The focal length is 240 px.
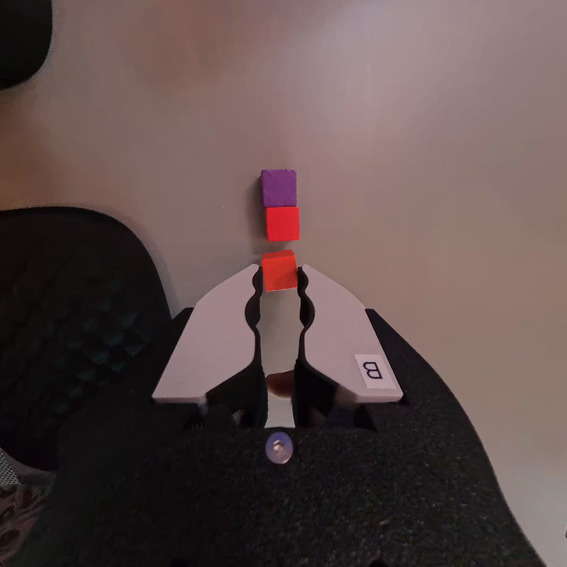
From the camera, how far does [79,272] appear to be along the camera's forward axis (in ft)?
0.45

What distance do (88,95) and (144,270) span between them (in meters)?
0.10

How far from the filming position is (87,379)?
0.15 m

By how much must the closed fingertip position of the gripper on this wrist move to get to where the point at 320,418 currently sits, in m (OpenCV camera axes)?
(0.030, 0.112, 0.036)

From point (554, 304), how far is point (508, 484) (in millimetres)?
224

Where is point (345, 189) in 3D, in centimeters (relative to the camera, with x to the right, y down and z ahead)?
(4.3, -6.5, 16.3)

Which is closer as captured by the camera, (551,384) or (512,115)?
(512,115)

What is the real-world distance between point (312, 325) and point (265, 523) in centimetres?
5.5

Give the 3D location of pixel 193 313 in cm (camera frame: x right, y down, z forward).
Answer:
(-3.4, 1.2, 9.1)

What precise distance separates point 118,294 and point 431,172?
22.2cm

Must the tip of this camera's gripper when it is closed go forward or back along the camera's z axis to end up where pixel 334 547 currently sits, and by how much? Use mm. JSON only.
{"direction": "back", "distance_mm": 106}

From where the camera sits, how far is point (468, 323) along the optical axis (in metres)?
0.21

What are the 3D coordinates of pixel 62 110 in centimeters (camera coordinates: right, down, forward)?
(-12.2, -9.5, 13.1)

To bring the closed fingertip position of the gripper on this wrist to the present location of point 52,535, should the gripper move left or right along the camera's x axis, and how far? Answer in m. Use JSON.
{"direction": "left", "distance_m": 0.038}

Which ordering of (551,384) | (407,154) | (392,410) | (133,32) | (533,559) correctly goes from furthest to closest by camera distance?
(551,384) > (407,154) > (133,32) > (392,410) > (533,559)

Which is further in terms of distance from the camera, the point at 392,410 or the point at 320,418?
the point at 320,418

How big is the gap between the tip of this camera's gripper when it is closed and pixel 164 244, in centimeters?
8.0

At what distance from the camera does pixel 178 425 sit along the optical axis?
0.187 ft

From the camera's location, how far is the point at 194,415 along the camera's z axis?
6.2 cm

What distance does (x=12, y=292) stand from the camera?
0.14 m

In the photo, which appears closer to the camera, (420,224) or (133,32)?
(133,32)

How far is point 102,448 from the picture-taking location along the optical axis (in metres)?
0.05

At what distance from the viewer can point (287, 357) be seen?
0.634 ft

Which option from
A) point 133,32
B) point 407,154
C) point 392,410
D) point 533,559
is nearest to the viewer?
point 533,559

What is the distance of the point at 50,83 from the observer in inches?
5.03

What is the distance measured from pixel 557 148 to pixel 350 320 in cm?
22.6

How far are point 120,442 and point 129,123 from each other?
0.530ft
